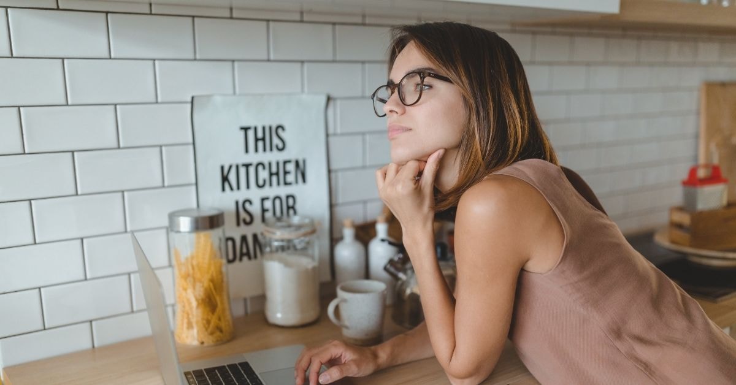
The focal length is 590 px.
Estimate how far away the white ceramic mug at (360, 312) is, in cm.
117.7
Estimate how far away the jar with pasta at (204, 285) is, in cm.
118.2
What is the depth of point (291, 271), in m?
1.277
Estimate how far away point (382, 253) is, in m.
1.411
